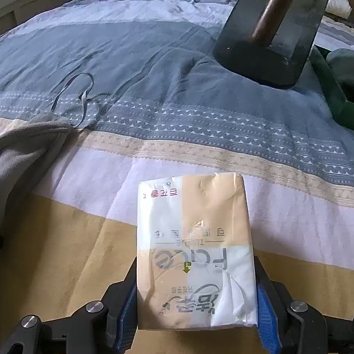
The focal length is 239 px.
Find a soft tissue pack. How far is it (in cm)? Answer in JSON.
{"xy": [193, 246], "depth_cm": 9.5}
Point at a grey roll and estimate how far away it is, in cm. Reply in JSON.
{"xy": [353, 76], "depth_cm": 22.6}
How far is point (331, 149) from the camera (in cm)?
19.6
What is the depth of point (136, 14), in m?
0.382
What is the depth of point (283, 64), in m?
0.238
